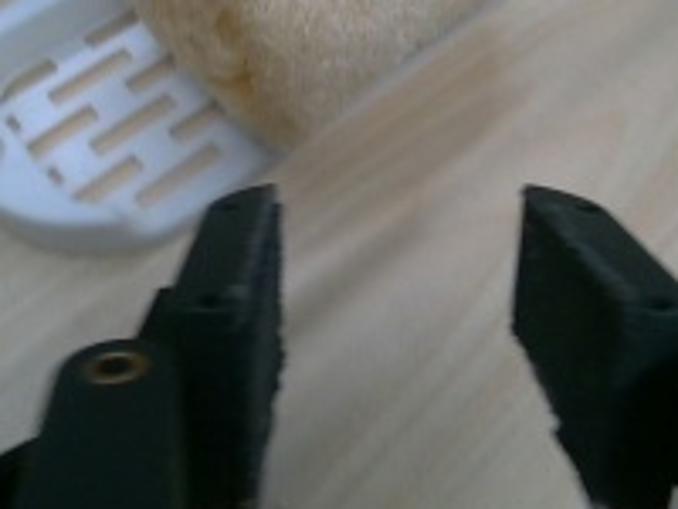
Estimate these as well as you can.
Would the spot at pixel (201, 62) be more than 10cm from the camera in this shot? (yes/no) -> Yes.
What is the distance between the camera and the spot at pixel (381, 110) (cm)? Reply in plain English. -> Its depth is about 17.6cm.
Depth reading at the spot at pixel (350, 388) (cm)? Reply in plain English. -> 14.9cm, roughly.
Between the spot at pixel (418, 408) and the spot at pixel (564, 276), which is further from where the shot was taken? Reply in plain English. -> The spot at pixel (418, 408) is further away.
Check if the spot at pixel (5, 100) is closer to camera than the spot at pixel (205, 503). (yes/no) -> No.
